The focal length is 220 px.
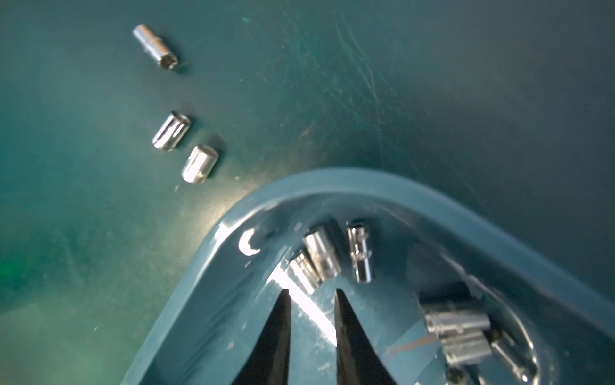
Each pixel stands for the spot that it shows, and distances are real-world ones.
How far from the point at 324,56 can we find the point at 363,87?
26mm

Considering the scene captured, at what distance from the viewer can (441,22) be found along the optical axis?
102mm

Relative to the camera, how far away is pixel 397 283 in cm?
11.2

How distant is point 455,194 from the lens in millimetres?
106

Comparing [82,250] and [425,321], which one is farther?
[82,250]

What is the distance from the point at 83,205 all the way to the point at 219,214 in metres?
0.109

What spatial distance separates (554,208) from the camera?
3.86 inches

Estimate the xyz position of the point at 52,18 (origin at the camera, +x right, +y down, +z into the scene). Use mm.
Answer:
(-176, -108, 149)

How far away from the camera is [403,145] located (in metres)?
0.109

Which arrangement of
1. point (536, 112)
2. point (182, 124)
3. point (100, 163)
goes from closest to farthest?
point (536, 112)
point (182, 124)
point (100, 163)

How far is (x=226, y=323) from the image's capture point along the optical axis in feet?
0.427

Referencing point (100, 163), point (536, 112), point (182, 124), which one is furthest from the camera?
point (100, 163)

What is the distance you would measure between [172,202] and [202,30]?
100 millimetres

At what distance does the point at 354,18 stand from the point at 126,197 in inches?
6.85

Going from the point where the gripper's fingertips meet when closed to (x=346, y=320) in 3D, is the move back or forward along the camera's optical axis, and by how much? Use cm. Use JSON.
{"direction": "back", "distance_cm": 2.0}

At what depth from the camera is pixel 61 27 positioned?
0.485 feet

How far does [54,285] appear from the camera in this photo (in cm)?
16.6

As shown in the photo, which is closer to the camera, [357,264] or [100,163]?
[357,264]

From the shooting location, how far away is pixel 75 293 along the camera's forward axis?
162mm

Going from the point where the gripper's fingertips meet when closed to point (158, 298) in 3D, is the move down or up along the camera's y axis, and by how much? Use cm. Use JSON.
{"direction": "down", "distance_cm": 2.0}

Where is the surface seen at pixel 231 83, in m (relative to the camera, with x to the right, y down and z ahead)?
(-0.043, -0.056, 0.125)

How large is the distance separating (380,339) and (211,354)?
103 mm

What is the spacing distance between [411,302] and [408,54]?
116 millimetres

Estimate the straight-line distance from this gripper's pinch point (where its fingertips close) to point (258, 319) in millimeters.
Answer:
50

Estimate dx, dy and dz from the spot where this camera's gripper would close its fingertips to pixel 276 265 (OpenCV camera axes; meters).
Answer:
(-0.017, -0.008, 0.028)

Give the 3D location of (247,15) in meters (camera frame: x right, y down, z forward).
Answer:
(-0.033, -0.089, 0.121)

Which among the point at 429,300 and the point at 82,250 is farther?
the point at 82,250
